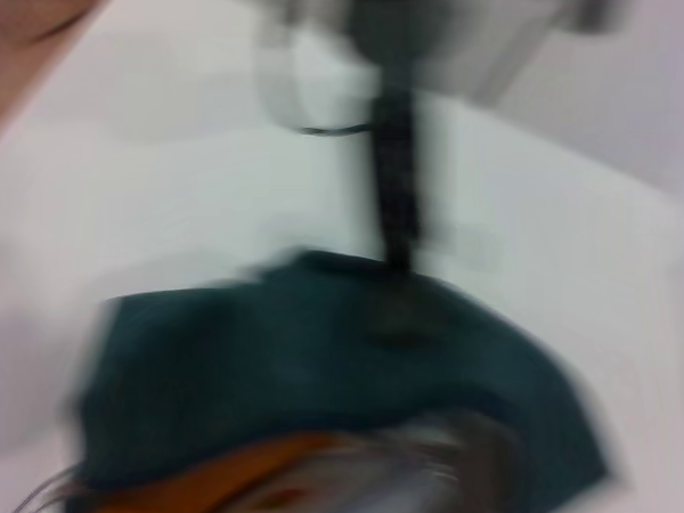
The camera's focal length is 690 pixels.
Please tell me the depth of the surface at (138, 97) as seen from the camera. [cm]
56.3 centimeters.
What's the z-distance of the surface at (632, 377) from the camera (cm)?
55.8 centimeters.
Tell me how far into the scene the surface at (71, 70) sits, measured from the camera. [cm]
55.3 centimeters.
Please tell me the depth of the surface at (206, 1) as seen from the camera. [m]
0.658 meters.
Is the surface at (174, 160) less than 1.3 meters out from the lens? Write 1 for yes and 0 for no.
1
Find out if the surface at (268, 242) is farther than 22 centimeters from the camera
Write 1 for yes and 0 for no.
1
